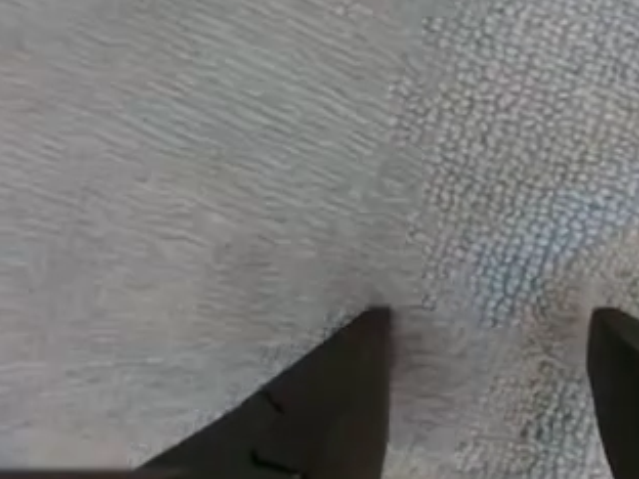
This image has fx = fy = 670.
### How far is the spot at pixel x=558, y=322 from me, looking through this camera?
approx. 10.9 centimeters

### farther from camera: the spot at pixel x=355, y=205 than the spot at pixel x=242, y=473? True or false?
true

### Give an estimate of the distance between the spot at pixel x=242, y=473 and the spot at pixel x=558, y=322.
approx. 6.9 centimeters

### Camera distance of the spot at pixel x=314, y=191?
approx. 10.7 centimeters

